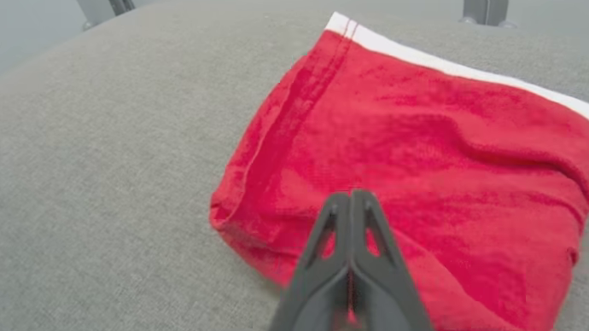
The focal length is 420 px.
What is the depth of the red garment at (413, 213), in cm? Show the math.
Actual span ≈ 15.5 cm
Edges: (245, 131), (566, 288)
Span in the image = √((566 - 245)² + (288 - 131)²) = 357 px
Distance from the camera = focal length · actual span / span in the image = 420 · 15.5 / 357 = 18.2 cm
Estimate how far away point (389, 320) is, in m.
0.069
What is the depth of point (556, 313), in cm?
16.2
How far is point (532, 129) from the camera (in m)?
0.204
